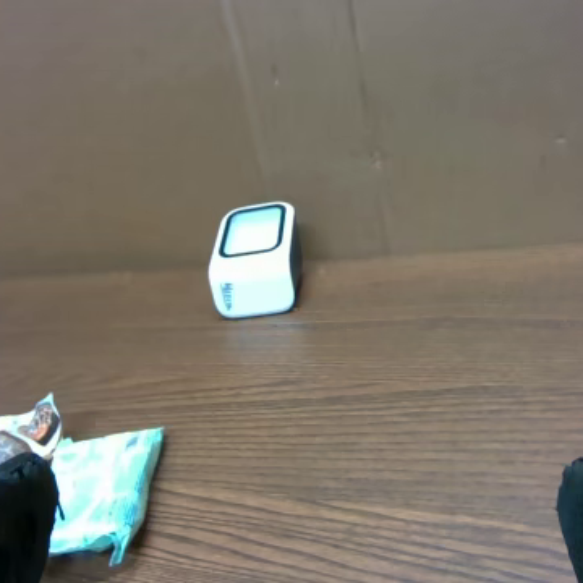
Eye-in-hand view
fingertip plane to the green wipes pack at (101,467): 187 millimetres
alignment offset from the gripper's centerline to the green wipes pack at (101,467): 137 millimetres to the left, then 174 millimetres down
